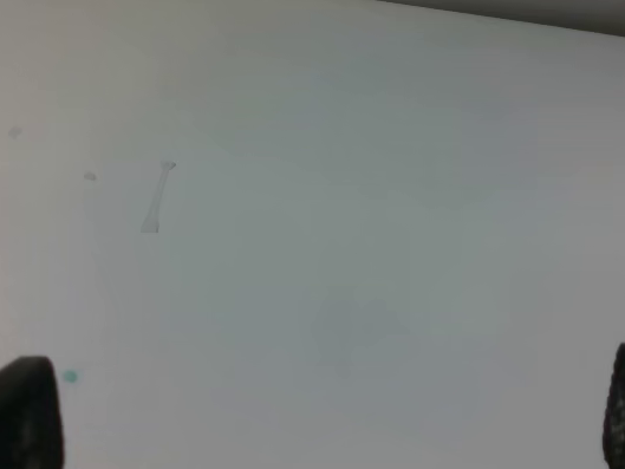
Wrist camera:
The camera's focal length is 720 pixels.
Question: If I'm looking through this camera, how far away is point [544, 300] (mm)? No need to be exact.
Answer: 476 mm

Question: Which is closer to the camera if you compare point [272, 431] and point [31, 173]?
Answer: Point [272, 431]

Question: How far from the camera would you say point [226, 419] is (mm)? No need to be exact.
Answer: 394 mm

Question: For this photo, is point [378, 398] or point [391, 241] closer to the camera?
Answer: Point [378, 398]

Question: Distance between point [544, 300] and point [391, 241] please
Give it in mm. No need to be exact.
Answer: 106 mm

